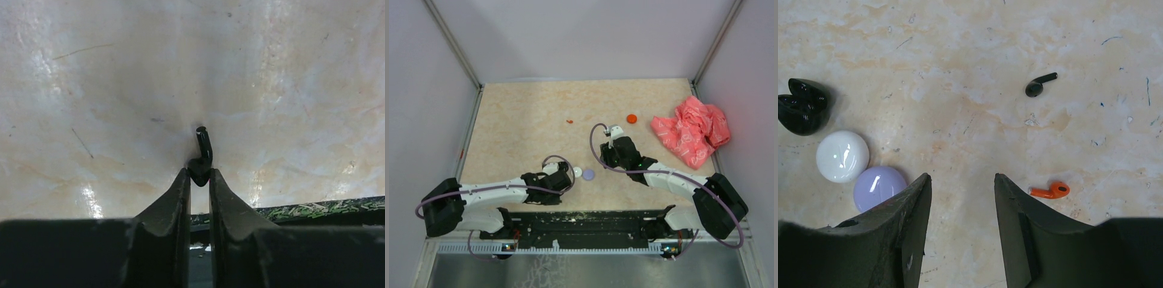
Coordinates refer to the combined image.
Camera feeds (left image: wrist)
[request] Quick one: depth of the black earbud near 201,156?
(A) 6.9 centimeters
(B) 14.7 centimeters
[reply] B
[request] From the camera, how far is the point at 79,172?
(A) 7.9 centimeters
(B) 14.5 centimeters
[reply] B
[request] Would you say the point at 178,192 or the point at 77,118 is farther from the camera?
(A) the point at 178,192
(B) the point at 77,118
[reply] B
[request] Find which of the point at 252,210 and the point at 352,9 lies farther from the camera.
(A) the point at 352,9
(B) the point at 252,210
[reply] A
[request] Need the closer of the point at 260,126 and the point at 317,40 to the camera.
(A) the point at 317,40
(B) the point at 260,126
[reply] A
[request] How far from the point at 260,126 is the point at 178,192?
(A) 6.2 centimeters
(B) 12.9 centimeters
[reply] A
